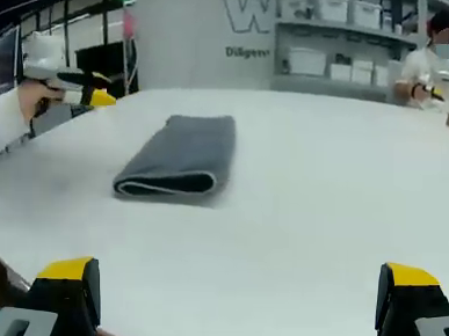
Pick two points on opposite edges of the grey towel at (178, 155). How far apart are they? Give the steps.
Real size ~ 18.5 cm
Opposite edges: (135, 155), (232, 155)
Apparent size = 232 - 135 = 97 px
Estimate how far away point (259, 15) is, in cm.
248.1
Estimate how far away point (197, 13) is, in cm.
251.8
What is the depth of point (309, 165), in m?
0.476
